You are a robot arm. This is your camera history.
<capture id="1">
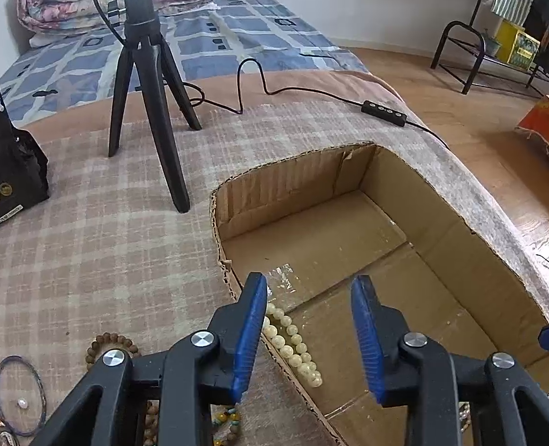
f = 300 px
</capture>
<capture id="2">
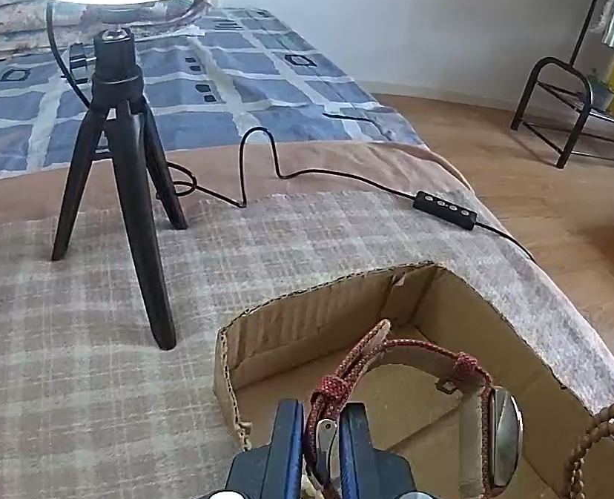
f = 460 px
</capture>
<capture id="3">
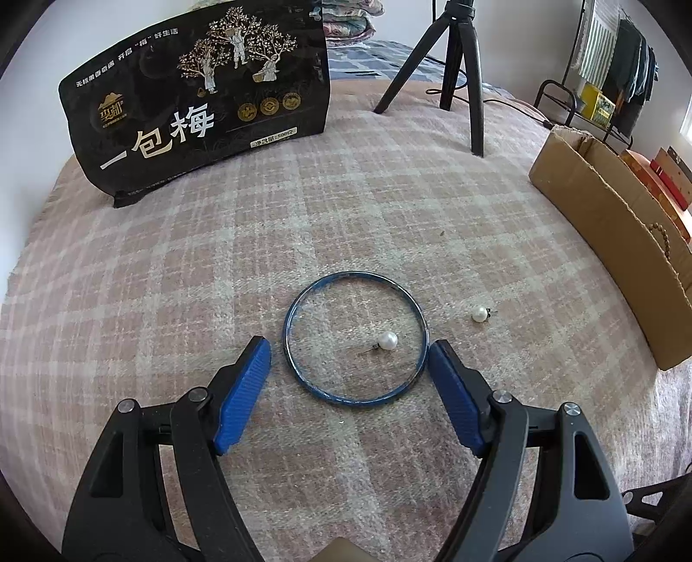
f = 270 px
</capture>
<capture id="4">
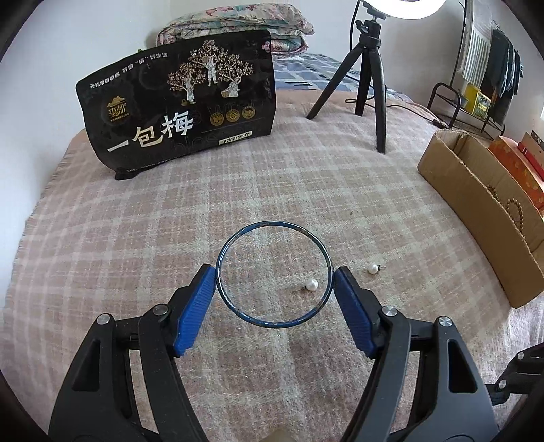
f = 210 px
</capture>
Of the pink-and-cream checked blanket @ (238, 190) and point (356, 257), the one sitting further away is the pink-and-cream checked blanket @ (238, 190).
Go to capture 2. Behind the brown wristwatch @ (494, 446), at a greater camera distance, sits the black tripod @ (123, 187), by 15.8 cm.
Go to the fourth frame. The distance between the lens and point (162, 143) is 21.5 cm.
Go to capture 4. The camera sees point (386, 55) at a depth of 117.6 cm.
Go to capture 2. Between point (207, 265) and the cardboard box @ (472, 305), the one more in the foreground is the cardboard box @ (472, 305).
